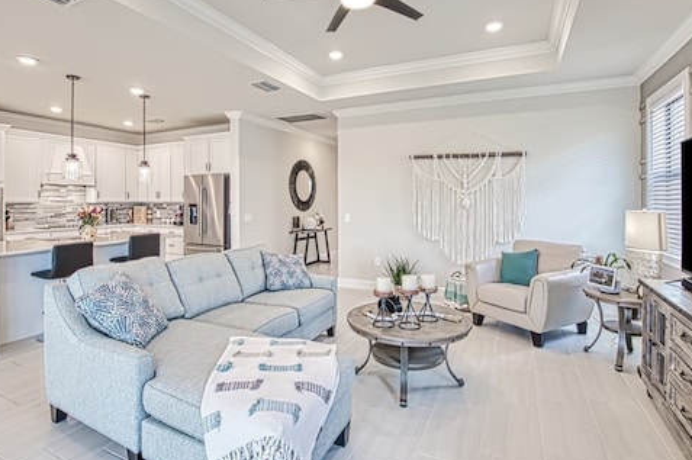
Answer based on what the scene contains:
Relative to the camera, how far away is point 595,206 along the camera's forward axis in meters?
4.79

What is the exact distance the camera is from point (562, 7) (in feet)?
10.8

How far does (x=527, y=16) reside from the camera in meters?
3.57

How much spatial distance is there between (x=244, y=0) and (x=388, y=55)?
187 centimetres

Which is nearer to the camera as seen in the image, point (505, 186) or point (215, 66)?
point (215, 66)

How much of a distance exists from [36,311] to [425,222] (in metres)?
4.58

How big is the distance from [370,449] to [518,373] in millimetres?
1563

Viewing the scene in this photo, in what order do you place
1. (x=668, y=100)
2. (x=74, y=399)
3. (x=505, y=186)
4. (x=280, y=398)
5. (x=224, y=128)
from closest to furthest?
(x=280, y=398)
(x=74, y=399)
(x=668, y=100)
(x=505, y=186)
(x=224, y=128)

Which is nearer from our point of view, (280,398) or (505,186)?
(280,398)

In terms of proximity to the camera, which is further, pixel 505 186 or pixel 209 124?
pixel 209 124

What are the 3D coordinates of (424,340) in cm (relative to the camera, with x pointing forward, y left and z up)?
(260, -49, -70)

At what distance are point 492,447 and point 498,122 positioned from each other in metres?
4.03

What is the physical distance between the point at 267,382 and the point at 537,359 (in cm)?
265

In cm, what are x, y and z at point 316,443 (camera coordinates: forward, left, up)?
(194, 14, -100)

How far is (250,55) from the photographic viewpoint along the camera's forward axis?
12.7 feet

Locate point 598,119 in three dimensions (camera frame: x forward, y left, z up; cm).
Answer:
(473, -294, 130)

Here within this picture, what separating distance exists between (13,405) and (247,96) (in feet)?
12.8

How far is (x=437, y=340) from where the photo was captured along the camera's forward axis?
8.53 feet

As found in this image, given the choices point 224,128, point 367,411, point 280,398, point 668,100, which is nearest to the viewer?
point 280,398

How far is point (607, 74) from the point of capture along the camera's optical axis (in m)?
4.47

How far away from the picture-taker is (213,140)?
20.5 ft

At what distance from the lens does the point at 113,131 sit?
7198mm

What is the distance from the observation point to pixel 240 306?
10.5 ft
